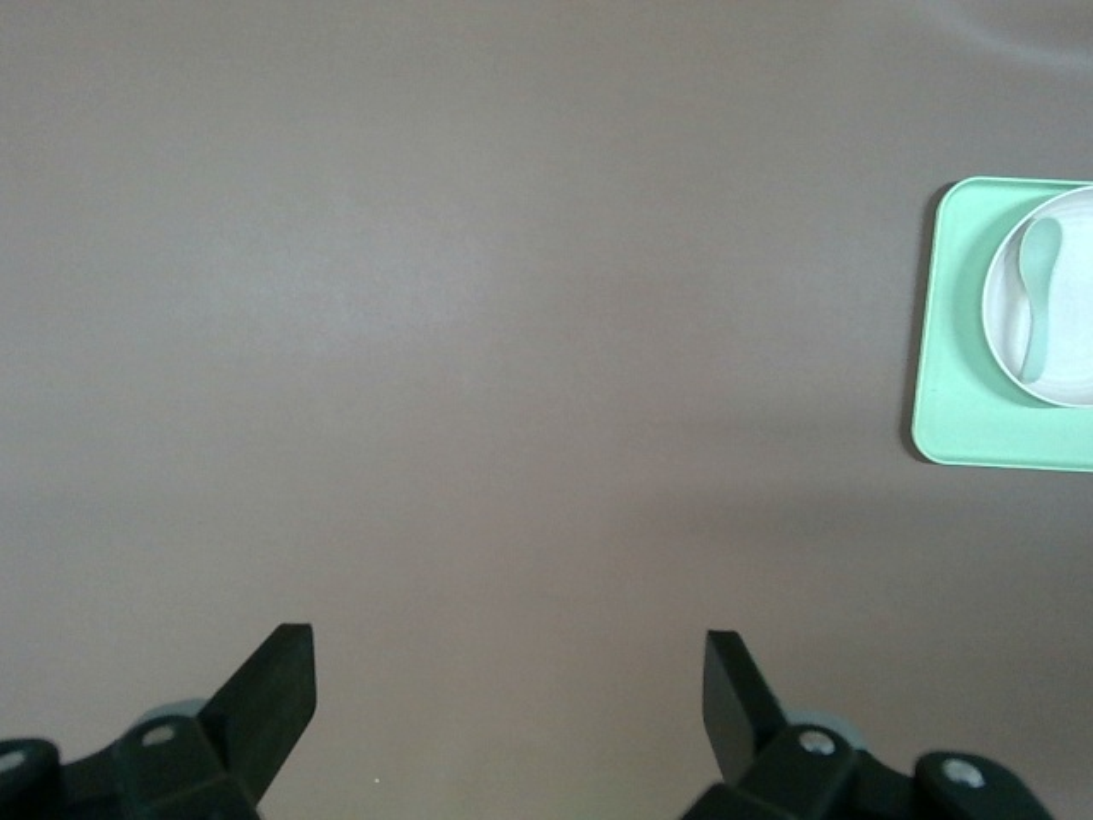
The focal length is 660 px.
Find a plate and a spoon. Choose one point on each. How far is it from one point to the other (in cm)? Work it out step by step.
Plate: pixel (1064, 385), depth ≈ 60.8 cm
Spoon: pixel (1037, 255), depth ≈ 59.6 cm
Difference across the image ≈ 12.2 cm
Depth difference = 60.8 - 59.6 = 1.2 cm
Straight-line distance = sqrt(difference across the image^2 + depth difference^2) = sqrt(12.2^2 + 1.2^2) = 12.3 cm
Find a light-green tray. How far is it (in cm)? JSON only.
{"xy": [974, 417], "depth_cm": 62.6}
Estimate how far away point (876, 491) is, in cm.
64.2
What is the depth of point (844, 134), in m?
0.61
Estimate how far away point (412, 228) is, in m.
0.63
